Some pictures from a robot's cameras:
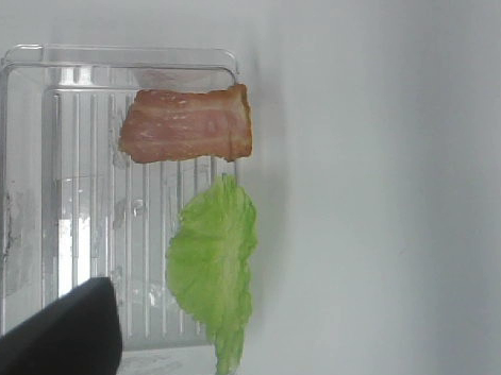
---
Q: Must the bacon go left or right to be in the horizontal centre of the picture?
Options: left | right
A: right
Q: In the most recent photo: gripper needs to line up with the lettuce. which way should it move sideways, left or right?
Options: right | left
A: left
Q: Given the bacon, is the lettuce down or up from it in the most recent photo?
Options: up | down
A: down
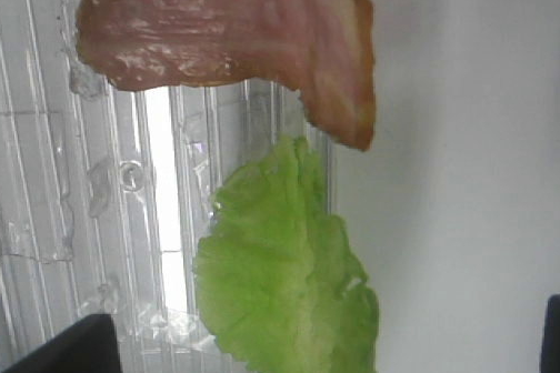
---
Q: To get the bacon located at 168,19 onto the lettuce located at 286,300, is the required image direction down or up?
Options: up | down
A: down
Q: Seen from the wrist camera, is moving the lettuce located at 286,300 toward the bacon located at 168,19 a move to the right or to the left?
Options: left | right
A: left
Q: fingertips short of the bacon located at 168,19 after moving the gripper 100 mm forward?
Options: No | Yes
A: No
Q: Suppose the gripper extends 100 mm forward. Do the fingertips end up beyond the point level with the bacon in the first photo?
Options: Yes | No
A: No
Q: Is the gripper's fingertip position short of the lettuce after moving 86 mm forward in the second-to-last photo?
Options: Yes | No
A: Yes
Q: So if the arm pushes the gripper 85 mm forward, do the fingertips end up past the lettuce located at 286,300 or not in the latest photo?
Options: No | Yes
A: Yes
